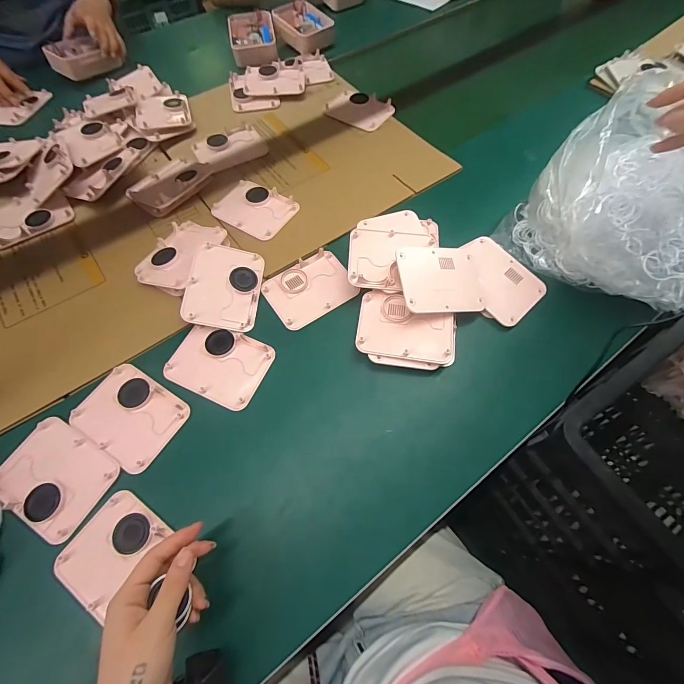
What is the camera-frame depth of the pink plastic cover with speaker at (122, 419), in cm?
43.7
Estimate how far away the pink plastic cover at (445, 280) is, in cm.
48.1
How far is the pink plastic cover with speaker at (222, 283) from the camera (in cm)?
49.9
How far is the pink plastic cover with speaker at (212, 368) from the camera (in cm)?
46.9
